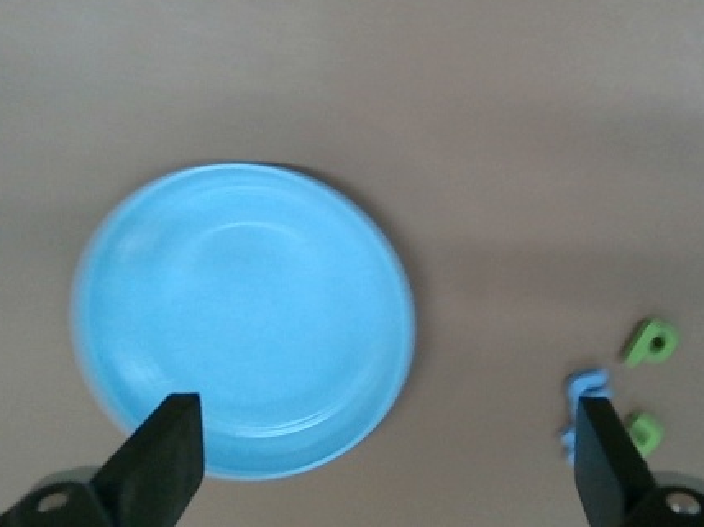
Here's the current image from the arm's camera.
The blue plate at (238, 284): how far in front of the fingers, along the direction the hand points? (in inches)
9 inches
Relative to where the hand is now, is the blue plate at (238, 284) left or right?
left
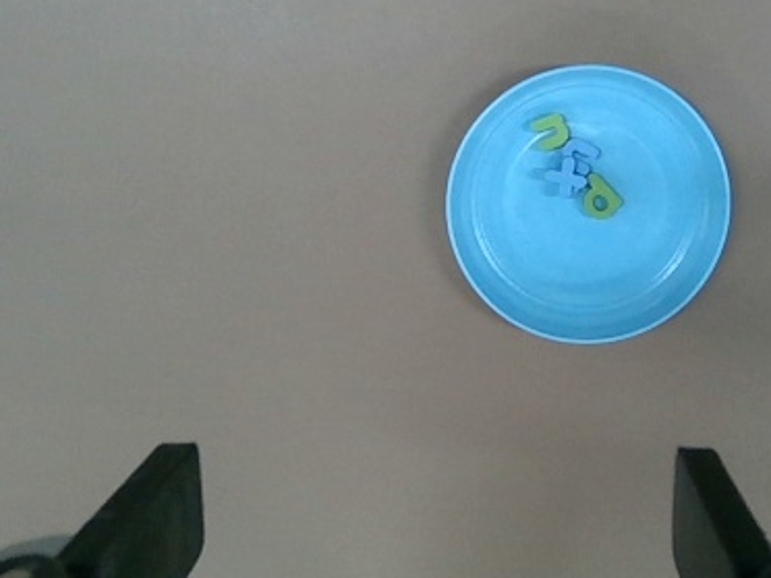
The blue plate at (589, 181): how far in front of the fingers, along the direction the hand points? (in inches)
16 inches
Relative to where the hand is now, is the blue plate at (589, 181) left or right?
right
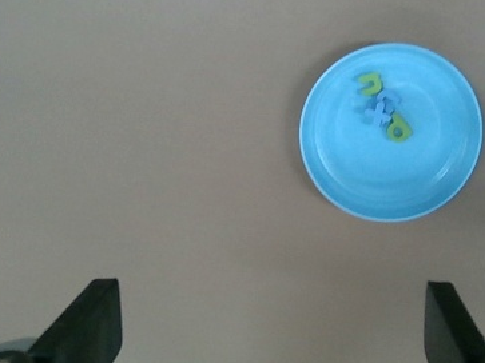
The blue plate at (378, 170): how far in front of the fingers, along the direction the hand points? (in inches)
17 inches
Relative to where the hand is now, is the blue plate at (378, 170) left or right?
right
